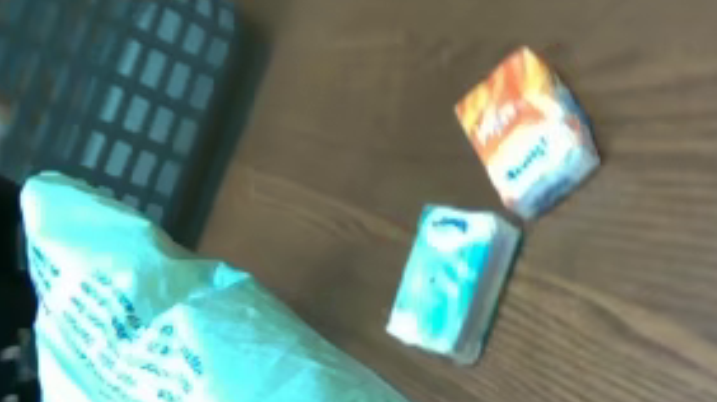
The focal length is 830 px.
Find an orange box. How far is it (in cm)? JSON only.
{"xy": [525, 120], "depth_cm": 41.0}
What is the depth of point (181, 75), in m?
0.632
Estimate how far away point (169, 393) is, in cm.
9.7
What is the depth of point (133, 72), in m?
0.606
